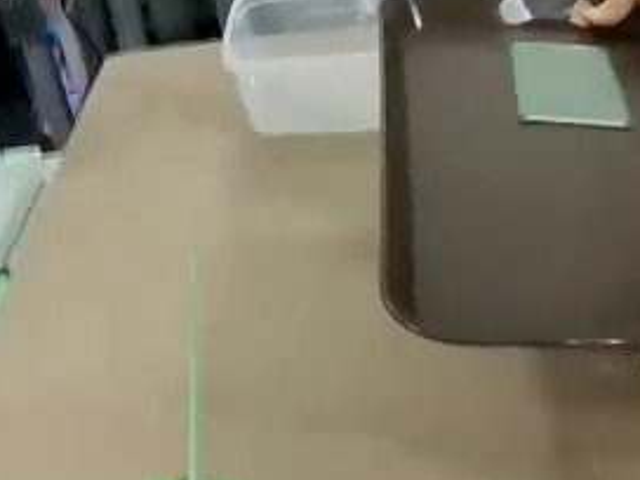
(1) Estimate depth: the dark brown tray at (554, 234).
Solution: Close to 47.9 centimetres.
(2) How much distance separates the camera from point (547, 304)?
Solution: About 43.6 centimetres from the camera.
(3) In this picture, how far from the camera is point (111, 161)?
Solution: 90.7 centimetres, roughly.
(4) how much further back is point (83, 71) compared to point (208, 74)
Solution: by 130.4 centimetres
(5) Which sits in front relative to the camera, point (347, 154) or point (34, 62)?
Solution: Looks like point (347, 154).
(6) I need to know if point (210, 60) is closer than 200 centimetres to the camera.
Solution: yep
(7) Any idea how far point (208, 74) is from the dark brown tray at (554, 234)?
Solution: I'd say 66.0 centimetres.
